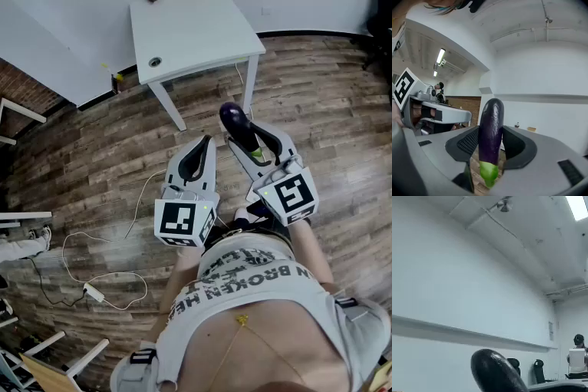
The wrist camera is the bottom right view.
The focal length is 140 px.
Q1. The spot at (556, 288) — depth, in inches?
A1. Its depth is about 168.2 in.

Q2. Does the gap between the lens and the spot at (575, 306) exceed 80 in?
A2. Yes.

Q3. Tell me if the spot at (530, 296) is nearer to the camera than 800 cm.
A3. Yes.

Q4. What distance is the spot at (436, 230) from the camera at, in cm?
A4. 181.5 cm or so.

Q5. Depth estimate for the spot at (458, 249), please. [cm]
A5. Approximately 201.3 cm.

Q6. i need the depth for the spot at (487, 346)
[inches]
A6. 81.0 in.

